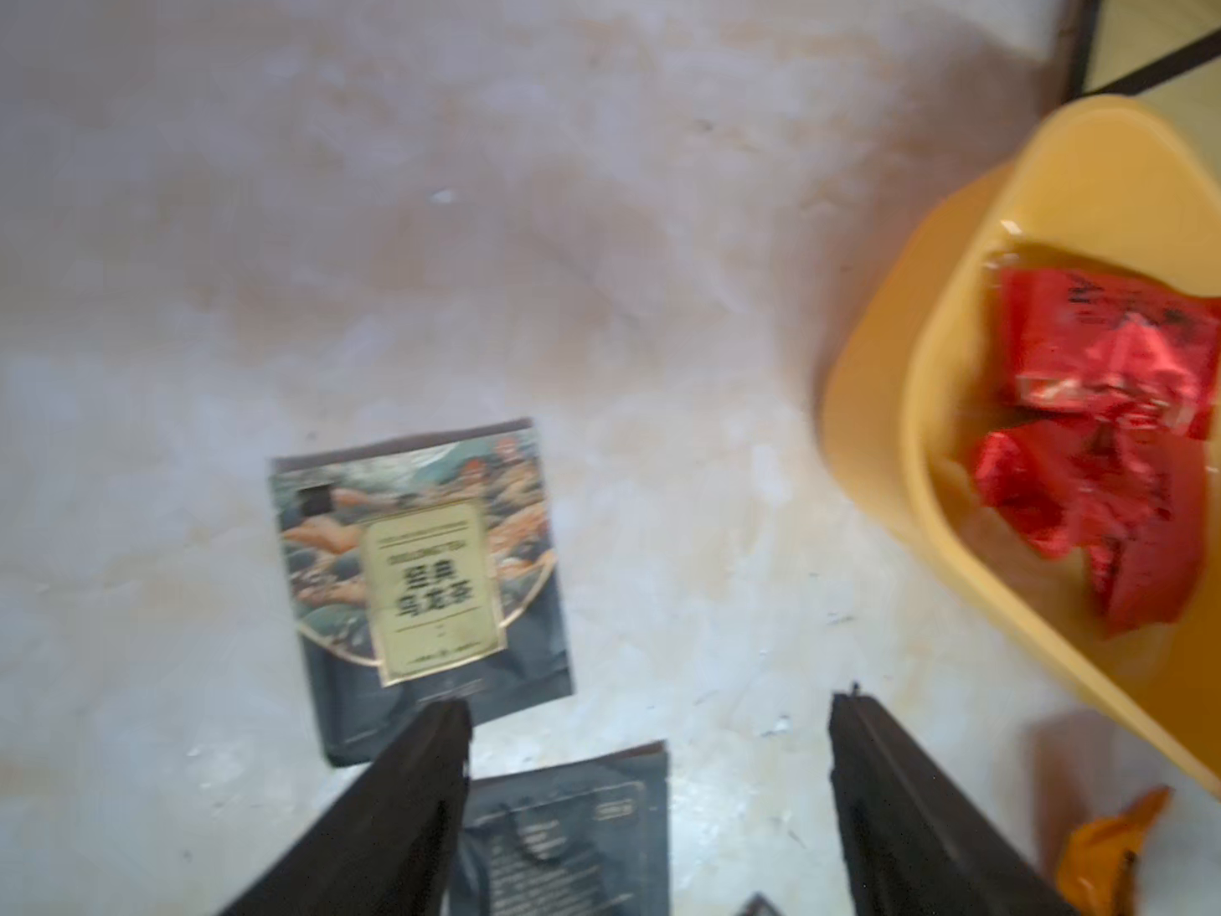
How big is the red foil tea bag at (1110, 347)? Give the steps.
Actual span ≈ 8.9 cm
Opposite edges: (1002, 328), (1218, 367)
Span in the image = √((1218 − 1002)² + (367 − 328)²) = 219 px
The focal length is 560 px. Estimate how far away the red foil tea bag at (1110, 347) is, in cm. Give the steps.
Depth = focal length × actual span ÷ span in the image = 560 × 8.9 ÷ 219 = 22.8 cm
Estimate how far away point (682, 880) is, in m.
0.211
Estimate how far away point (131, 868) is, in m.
0.164
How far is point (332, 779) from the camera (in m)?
0.179
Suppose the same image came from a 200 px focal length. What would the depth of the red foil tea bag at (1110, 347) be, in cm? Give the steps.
Depth = focal length × actual span ÷ span in the image = 200 × 8.9 ÷ 219 = 8.1 cm
